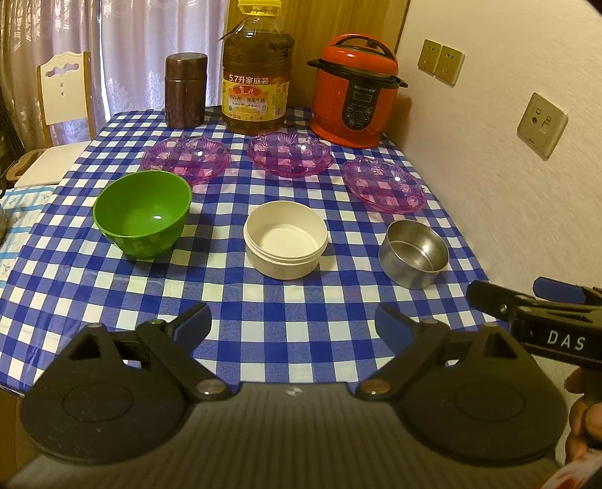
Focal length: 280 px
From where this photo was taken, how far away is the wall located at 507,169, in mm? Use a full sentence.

The z-distance from the camera to the wall located at 507,169 is 387 millimeters.

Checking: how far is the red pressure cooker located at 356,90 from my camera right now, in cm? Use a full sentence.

Relative to the camera, the red pressure cooker located at 356,90 sits at a depth of 57 centimeters.

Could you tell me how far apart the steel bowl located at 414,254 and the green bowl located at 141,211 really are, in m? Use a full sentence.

As the crow flies, the steel bowl located at 414,254 to the green bowl located at 141,211 is 0.45 meters.

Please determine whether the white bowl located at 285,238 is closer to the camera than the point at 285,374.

No.

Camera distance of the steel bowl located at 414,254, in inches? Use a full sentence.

From where the picture was taken, the steel bowl located at 414,254 is about 17 inches away.

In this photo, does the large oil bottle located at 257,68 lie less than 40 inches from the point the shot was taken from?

Yes.

